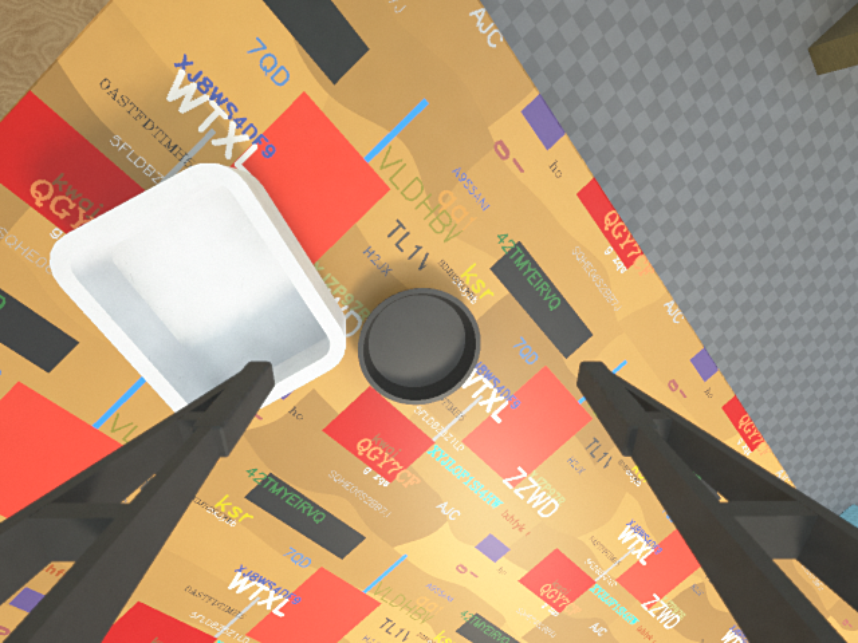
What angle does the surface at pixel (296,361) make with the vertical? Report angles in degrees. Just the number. 1
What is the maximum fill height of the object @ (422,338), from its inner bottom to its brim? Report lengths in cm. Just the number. 1.1
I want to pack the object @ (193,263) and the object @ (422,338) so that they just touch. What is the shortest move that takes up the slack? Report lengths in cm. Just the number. 0.8
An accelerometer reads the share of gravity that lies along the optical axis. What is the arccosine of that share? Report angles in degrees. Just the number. 20
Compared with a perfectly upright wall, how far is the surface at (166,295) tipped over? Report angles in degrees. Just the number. 90
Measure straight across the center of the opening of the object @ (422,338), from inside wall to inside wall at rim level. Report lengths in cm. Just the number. 6.9
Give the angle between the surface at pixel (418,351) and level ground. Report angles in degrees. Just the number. 0
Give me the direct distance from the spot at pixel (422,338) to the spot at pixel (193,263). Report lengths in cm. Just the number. 13.5
